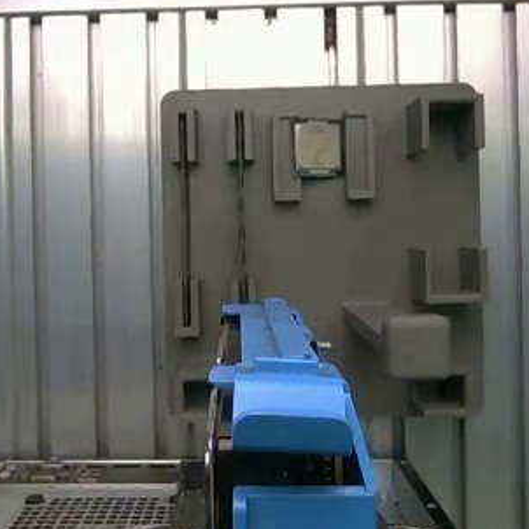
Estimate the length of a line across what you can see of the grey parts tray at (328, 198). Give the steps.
True size ≈ 20.0 cm
Opposite edges: (166, 256), (483, 248)
Apparent size = sqrt((483 - 166)^2 + (256 - 248)^2) = 317 px
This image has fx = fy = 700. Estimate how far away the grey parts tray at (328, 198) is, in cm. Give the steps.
Depth = focal length * true size / apparent size = 700 * 20.0 / 317 = 44.2 cm
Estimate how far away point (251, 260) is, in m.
0.46
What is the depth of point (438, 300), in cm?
41.7
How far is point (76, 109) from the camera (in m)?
0.47
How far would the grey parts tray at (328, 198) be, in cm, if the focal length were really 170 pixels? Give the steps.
Depth = focal length * true size / apparent size = 170 * 20.0 / 317 = 10.7 cm
